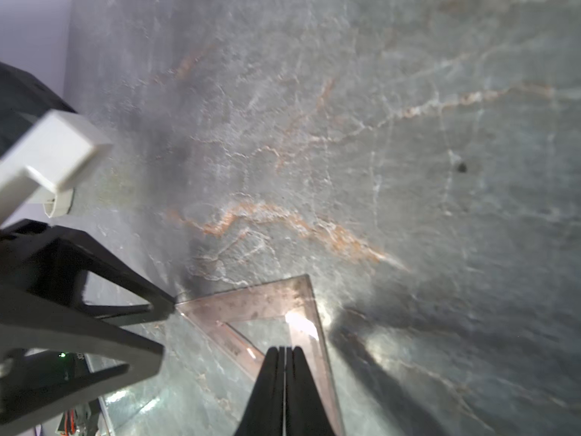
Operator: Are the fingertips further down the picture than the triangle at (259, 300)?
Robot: yes
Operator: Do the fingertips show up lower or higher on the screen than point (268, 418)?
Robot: higher
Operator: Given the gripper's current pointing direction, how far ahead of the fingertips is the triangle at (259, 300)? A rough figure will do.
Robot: 0.04 metres
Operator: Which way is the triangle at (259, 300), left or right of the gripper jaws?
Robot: left
